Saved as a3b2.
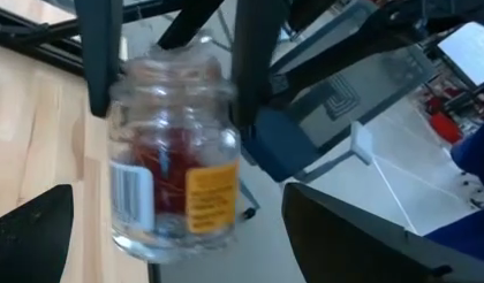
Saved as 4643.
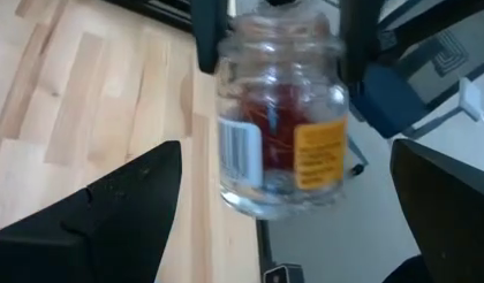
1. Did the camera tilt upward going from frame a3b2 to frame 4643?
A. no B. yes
A.
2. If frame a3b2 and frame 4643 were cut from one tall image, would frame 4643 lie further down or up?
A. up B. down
B.
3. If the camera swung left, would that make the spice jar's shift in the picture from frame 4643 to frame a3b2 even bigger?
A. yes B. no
B.
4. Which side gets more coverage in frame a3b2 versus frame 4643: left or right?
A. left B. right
B.
